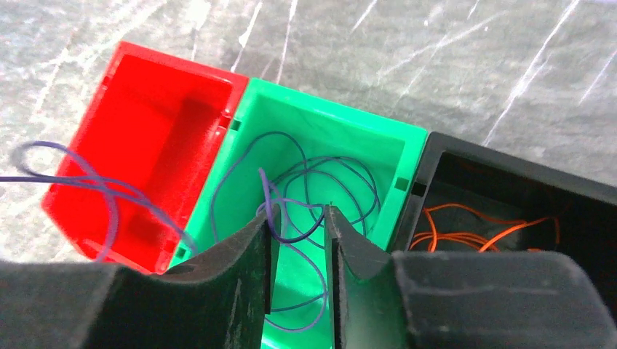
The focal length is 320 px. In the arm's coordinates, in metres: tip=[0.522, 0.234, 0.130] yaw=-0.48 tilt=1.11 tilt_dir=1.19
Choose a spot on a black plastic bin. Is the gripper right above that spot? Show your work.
Black plastic bin: at (468, 174)
Spot straight below the gripper: (337, 227)
Error right in the picture ≈ 0.091 m
Error up in the picture ≈ 0.028 m
Picture right, in the arm's axes = (cos(yaw), sin(yaw)) = (cos(-0.48), sin(-0.48)) = (0.887, -0.462)
Picture up, in the arm's axes = (-sin(yaw), cos(yaw)) = (0.462, 0.887)
Move = error right × picture right + error up × picture up = 0.091 × (0.887, -0.462) + 0.028 × (0.462, 0.887) = (0.094, -0.017) m
New position = tip + move = (0.522, 0.234) + (0.094, -0.017) = (0.616, 0.217) m
Distance to move = √(0.094² + (-0.017)²) = 0.096 m
Lined up (within 0.02 m)? 0.096 ≥ 0.02, so no
